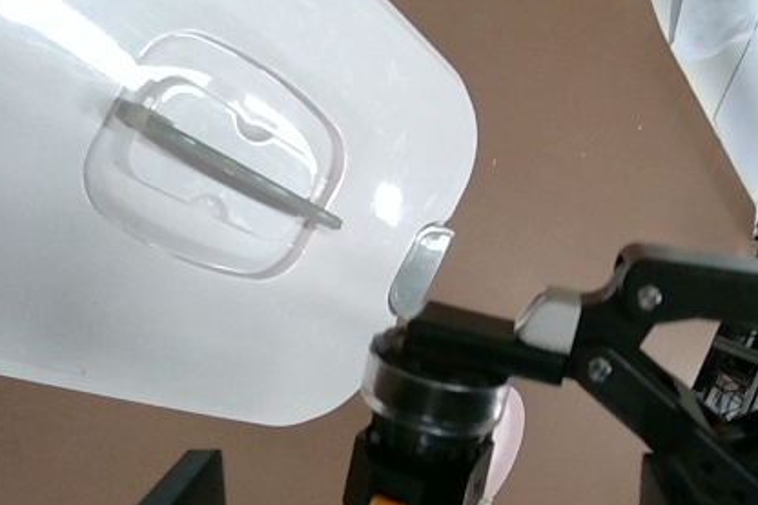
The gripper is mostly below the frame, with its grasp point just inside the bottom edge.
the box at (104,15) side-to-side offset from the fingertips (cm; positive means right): -13.3
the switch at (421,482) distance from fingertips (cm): 2.2
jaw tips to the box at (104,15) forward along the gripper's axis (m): 0.119
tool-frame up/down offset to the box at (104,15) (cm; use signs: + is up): 13.3
